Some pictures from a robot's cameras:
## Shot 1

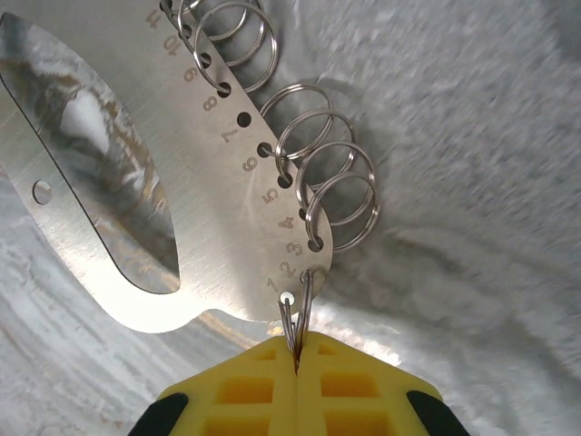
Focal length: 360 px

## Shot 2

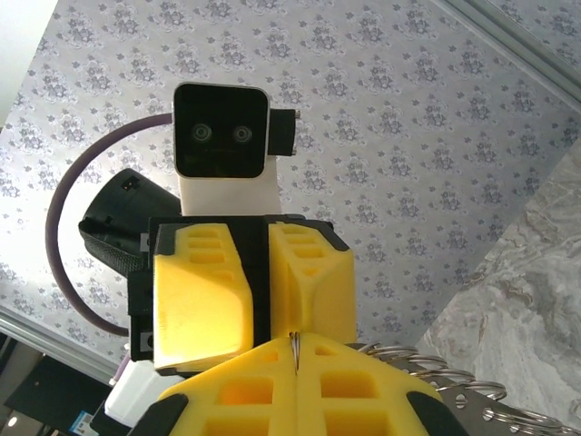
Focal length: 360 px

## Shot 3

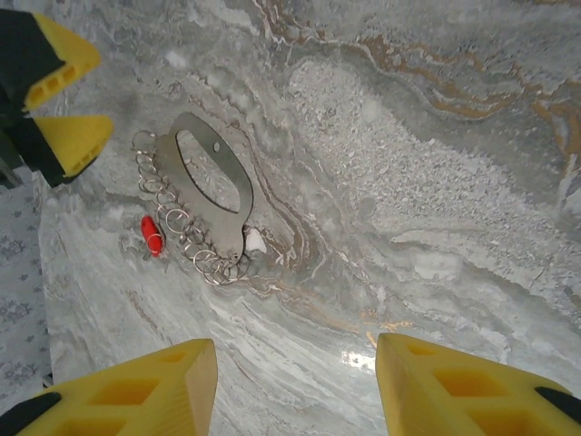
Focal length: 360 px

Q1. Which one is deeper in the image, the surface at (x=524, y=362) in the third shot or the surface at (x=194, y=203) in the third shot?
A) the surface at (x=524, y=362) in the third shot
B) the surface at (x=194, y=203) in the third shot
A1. B)

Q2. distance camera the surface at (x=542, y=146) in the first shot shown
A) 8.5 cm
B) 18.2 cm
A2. A)

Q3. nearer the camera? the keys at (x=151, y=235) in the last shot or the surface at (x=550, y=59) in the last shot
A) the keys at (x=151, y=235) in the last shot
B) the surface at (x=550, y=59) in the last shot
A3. B)

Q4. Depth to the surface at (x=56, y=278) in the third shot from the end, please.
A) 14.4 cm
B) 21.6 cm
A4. A)

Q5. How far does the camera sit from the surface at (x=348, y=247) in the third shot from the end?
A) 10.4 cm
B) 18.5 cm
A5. A)

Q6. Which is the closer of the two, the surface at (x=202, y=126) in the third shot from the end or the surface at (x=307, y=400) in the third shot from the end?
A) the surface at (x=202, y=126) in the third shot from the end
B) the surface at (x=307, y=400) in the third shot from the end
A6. B)

